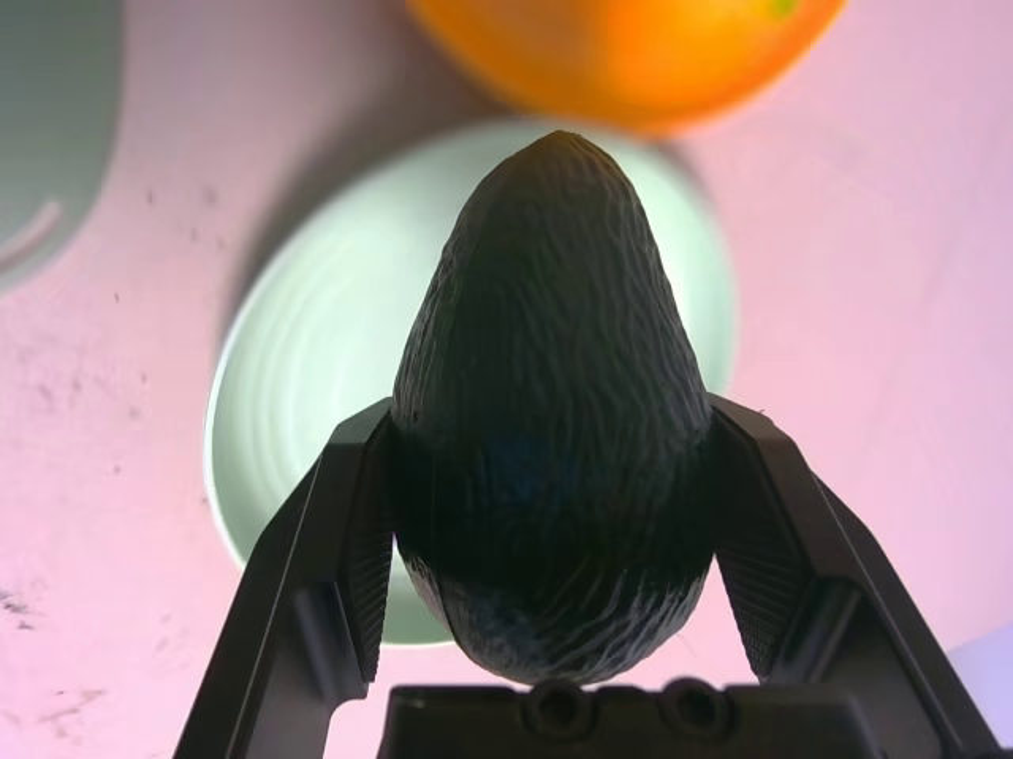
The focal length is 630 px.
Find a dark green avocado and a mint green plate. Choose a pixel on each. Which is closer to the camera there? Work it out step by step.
Dark green avocado: at (550, 411), depth: about 8.8 cm
Mint green plate: at (318, 336), depth: about 19.4 cm
Depths: 8.8 < 19.4
Closer: dark green avocado
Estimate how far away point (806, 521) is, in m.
0.084
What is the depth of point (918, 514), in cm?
42.4
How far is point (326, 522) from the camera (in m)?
0.086
